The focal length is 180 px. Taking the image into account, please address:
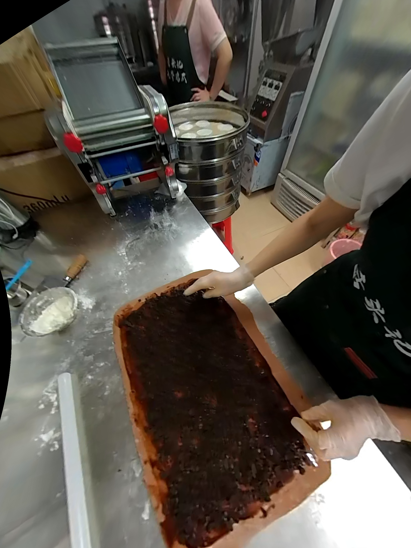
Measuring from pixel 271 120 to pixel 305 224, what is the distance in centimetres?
162.3

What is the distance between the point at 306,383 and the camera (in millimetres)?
446

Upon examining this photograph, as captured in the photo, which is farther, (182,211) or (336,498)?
(182,211)

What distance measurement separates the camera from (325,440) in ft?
1.006

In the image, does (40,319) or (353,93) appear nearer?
(40,319)

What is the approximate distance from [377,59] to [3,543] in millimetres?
2241

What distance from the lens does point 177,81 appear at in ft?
3.617

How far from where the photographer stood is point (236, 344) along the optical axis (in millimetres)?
493

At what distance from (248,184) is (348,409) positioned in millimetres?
1932

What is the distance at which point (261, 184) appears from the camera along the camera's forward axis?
193.7 cm

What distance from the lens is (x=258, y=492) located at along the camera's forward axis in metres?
0.348

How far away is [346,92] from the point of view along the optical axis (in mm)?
1093

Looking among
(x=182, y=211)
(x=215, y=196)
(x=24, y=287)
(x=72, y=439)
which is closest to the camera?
(x=72, y=439)

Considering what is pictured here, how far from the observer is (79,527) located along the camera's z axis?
32.9 cm

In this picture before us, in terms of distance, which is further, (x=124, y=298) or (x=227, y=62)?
(x=227, y=62)

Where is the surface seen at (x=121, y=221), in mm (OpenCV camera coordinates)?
(-363, -227, 784)

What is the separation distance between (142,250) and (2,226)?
537mm

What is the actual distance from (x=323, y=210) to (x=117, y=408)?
25.78 inches

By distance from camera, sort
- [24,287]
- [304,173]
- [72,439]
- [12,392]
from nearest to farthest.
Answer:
[72,439] → [12,392] → [24,287] → [304,173]

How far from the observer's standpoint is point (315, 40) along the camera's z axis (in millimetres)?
1323

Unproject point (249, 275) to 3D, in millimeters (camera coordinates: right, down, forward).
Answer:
(115, 4, 469)

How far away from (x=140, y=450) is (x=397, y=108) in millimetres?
672

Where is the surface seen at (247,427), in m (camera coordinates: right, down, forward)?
(0.093, 0.341, 0.401)
